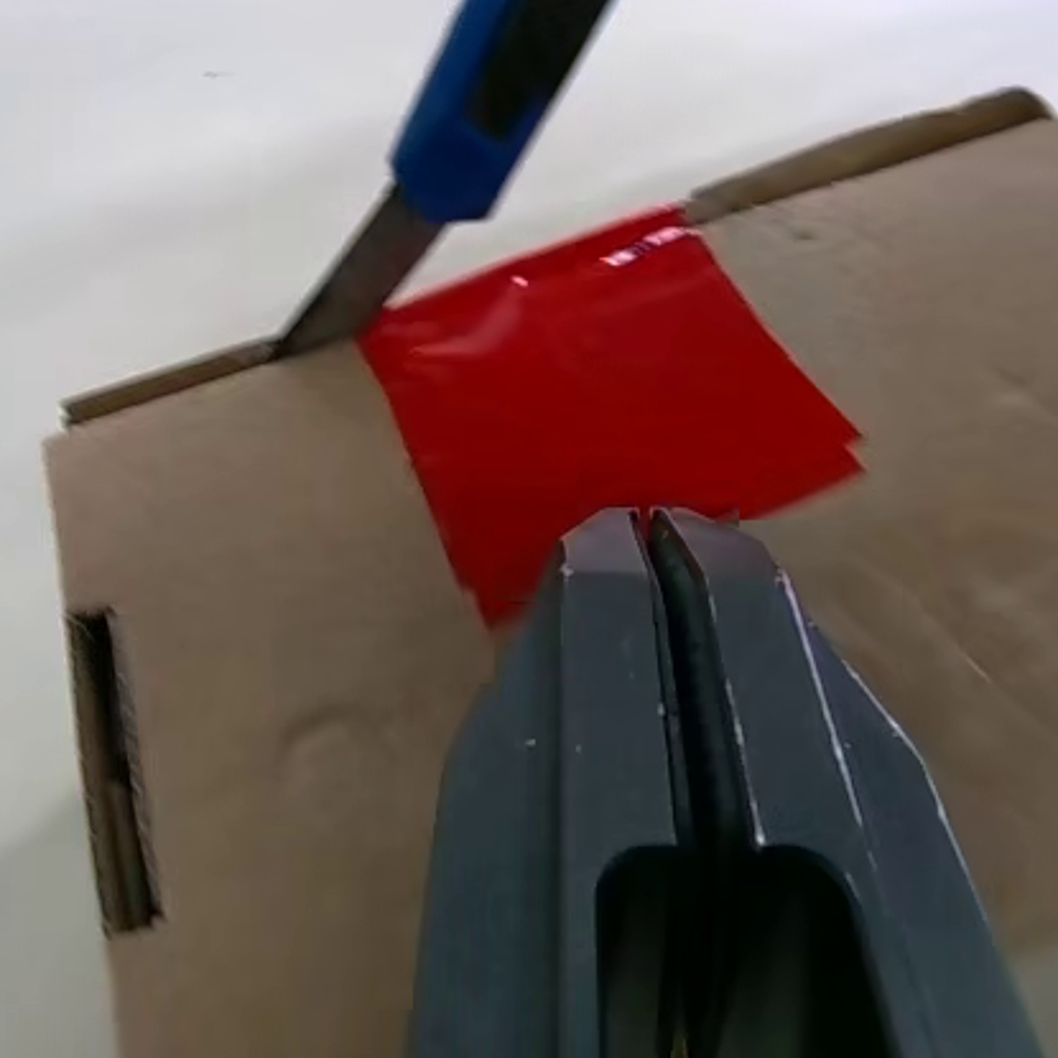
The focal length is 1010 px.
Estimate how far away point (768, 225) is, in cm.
13.7
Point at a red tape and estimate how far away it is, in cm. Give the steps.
Pixel: (595, 376)
Opposite edges: (419, 478), (765, 334)
Size in the image = √((765 − 419)² + (478 − 334)²) = 375 px
True size ≈ 4.5 cm
Depth = focal length × true size / size in the image = 1010 × 4.5 / 375 = 12.1 cm
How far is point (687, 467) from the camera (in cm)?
11.2
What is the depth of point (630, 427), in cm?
11.6
